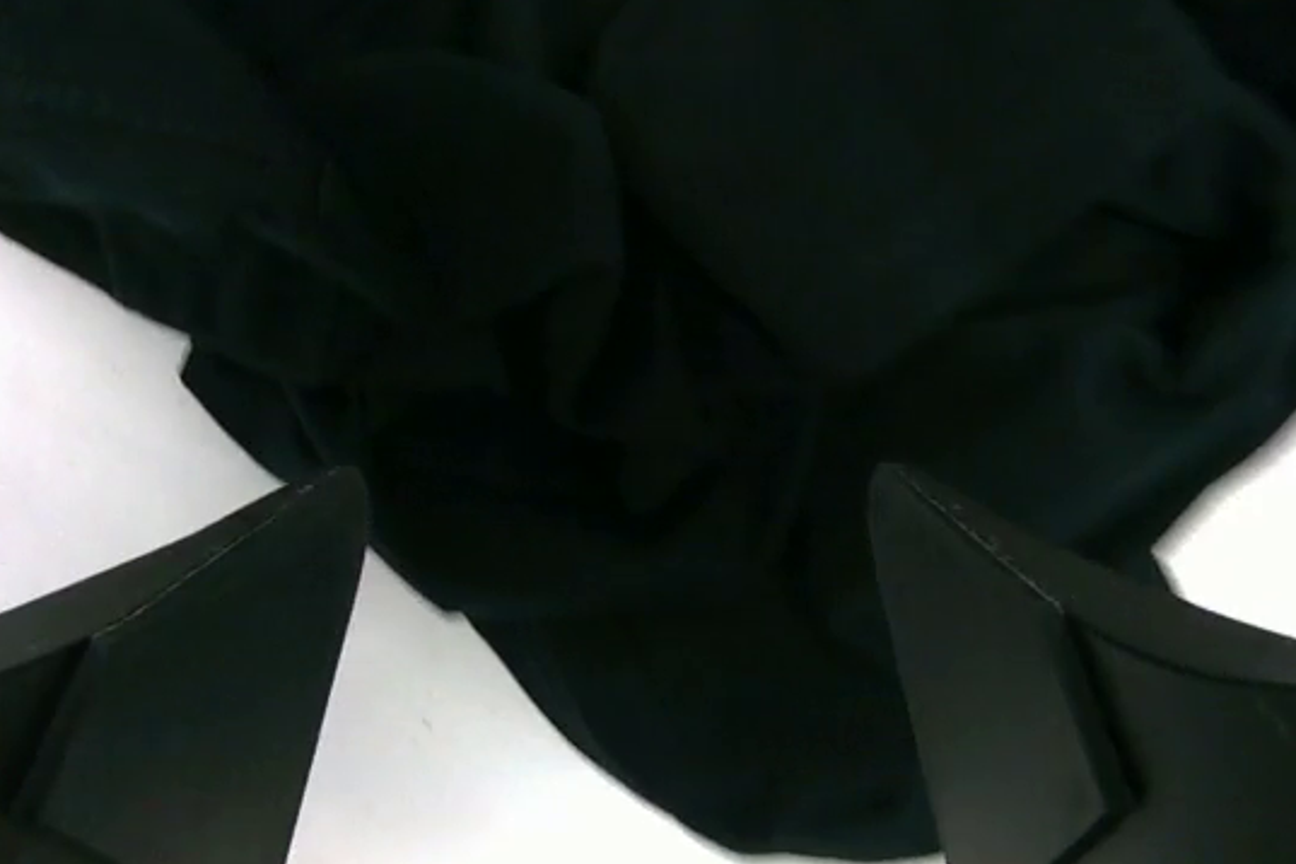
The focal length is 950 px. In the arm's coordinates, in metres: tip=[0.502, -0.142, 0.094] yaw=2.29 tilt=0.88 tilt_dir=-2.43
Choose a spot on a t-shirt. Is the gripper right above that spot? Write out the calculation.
T-shirt: pixel (790, 153)
Where the gripper would land: (624, 450)
Gap right in the picture ≈ 0.037 m
Gap up in the picture ≈ 0.067 m
Picture right, in the arm's axes = (cos(yaw), sin(yaw)) = (cos(2.29), sin(2.29)) = (-0.659, 0.752)
Picture up, in the arm's axes = (-sin(yaw), cos(yaw)) = (-0.752, -0.659)
Move = gap right × picture right + gap up × picture up = 0.037 × (-0.659, 0.752) + 0.067 × (-0.752, -0.659) = (-0.075, -0.016) m
New position = tip + move = (0.502, -0.142) + (-0.075, -0.016) = (0.427, -0.158) m
Length of the move = √((-0.075)² + (-0.016)²) = 0.077 m
Lined up (within 0.02 m)? 0.077 ≥ 0.02, so no
